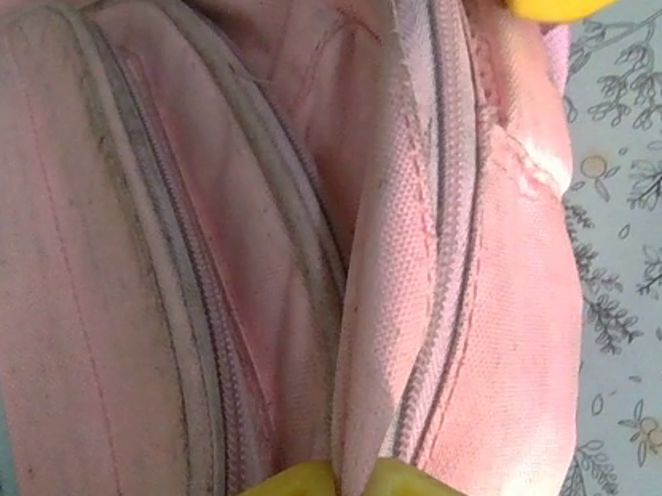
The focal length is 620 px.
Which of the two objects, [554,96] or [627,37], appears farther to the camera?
[627,37]

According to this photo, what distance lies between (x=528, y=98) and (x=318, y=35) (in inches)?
2.35

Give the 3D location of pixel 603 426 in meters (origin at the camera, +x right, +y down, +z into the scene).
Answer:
(0.085, 0.056, 0.190)

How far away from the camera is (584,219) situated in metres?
0.219

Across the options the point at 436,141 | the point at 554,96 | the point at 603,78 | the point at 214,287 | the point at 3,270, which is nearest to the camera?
the point at 436,141

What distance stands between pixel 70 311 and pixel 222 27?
3.80 inches

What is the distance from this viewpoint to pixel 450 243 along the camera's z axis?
0.330ft

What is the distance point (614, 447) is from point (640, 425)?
1.0cm

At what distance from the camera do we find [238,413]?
0.140m

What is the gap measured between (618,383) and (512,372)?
100 mm

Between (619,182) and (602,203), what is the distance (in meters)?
0.010

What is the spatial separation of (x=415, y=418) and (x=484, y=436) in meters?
0.023

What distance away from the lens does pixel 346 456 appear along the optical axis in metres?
0.084

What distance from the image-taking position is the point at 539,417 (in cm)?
12.1

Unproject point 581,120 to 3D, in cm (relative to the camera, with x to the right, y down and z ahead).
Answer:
(9.5, -4.8, 23.6)

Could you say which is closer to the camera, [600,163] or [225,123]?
[225,123]

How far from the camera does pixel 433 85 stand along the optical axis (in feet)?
0.354

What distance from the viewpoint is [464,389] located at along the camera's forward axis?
0.343 feet

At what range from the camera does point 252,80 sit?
17.4cm

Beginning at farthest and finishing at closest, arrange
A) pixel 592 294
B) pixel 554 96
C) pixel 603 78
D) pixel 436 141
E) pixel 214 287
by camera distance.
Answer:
pixel 603 78 → pixel 592 294 → pixel 214 287 → pixel 554 96 → pixel 436 141

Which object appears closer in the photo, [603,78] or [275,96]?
[275,96]

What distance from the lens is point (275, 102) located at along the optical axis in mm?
169

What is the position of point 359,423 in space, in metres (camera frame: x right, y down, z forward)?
(0.004, 0.024, 0.086)
